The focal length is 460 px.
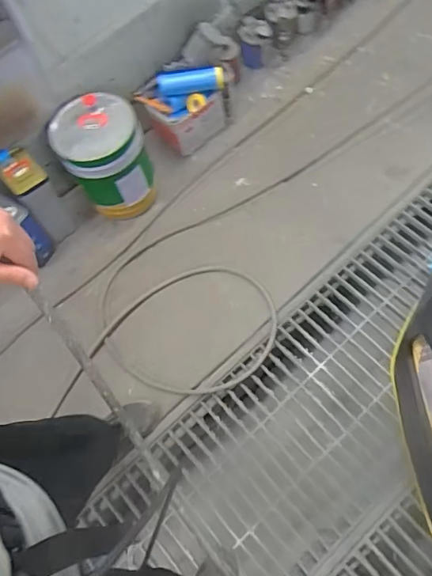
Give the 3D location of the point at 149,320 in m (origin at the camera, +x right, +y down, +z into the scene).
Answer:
(-0.230, 0.110, 1.590)

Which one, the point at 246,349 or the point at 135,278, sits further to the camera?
the point at 135,278

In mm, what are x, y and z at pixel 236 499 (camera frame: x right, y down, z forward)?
(62, 627, 1373)

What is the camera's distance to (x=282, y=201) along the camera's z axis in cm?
170.7

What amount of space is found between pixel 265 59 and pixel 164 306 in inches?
44.18

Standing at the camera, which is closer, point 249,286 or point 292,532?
point 292,532

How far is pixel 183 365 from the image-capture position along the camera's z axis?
1.498 m

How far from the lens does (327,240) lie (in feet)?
5.367

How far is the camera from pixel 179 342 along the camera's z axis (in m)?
1.540

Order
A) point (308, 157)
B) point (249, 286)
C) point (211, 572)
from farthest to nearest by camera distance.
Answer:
point (308, 157) > point (249, 286) > point (211, 572)

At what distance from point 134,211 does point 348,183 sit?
814 millimetres

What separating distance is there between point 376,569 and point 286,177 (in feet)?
4.211

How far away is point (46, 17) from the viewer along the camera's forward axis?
1.297 m

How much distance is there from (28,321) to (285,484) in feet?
3.367

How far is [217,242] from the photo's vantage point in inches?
67.08

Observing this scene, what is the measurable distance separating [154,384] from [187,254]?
488 mm

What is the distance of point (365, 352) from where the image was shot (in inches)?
58.06

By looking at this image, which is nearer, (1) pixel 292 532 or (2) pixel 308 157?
(1) pixel 292 532

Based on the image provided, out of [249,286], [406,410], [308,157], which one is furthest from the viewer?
[308,157]

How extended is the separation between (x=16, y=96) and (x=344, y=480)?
61.95 inches

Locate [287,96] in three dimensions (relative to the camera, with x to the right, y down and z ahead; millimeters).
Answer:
(291, -780, 1882)

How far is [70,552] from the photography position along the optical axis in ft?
1.456

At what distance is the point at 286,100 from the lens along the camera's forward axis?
1885 millimetres
